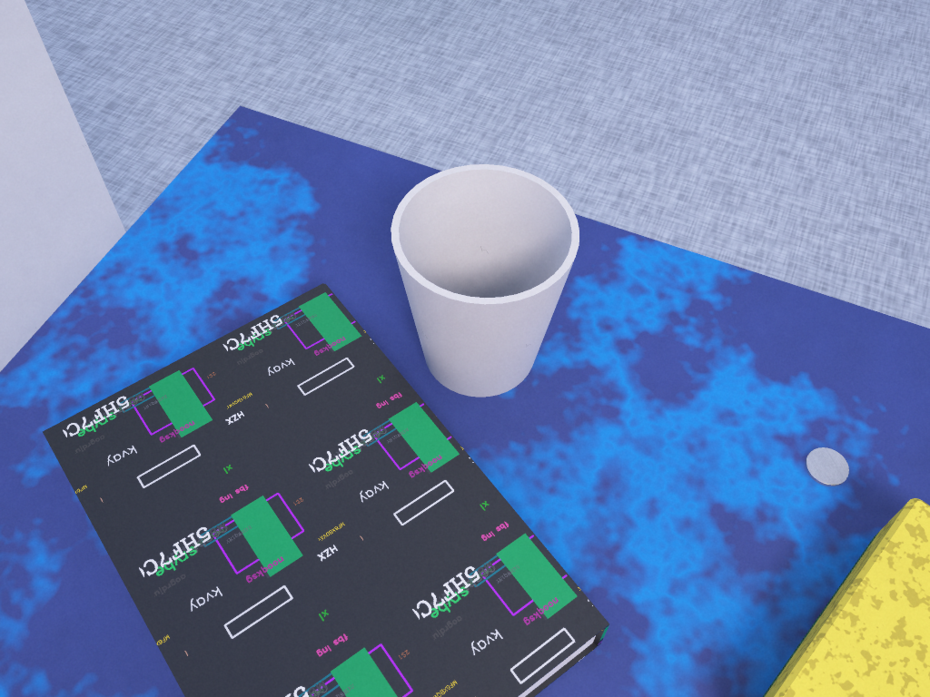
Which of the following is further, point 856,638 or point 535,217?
point 535,217

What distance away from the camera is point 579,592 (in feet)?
1.06

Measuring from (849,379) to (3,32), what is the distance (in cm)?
51.2

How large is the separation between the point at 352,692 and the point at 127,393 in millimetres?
157

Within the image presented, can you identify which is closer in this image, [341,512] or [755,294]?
[341,512]

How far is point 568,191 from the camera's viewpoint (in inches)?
54.12

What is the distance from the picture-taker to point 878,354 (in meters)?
0.42

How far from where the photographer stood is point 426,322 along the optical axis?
0.36 metres

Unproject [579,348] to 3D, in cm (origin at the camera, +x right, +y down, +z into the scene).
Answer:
(5.4, 0.0, 41.6)

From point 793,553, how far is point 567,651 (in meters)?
0.11

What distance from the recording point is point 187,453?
1.160 feet

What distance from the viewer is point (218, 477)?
0.35 m

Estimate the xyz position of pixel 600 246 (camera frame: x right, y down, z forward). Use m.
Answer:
(0.069, -0.052, 0.453)

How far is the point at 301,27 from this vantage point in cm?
160.5

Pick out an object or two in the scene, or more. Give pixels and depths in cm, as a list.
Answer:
- coin [826,466]: 37.9 cm

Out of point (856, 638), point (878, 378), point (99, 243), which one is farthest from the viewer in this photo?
point (99, 243)

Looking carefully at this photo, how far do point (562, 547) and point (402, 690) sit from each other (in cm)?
9.0

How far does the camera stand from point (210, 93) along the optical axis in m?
1.50
